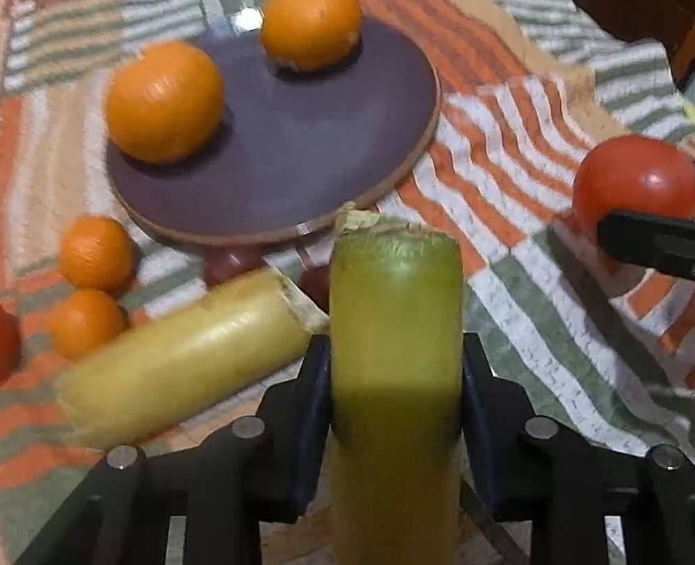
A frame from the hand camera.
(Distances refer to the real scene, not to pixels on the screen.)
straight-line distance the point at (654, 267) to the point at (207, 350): 15 cm
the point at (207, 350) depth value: 14 cm
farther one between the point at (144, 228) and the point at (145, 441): The point at (144, 228)
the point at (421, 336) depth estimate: 10 cm
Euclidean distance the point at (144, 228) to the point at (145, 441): 10 cm
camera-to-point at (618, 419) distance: 14 cm
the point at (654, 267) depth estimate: 11 cm
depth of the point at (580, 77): 23 cm
